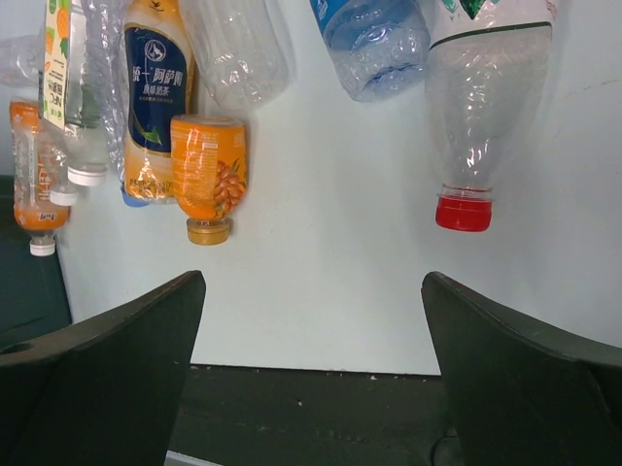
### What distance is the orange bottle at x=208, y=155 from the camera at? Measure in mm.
323 millimeters.

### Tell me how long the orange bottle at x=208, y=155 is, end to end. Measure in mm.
119 millimeters.

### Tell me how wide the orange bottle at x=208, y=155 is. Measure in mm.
65 millimeters.

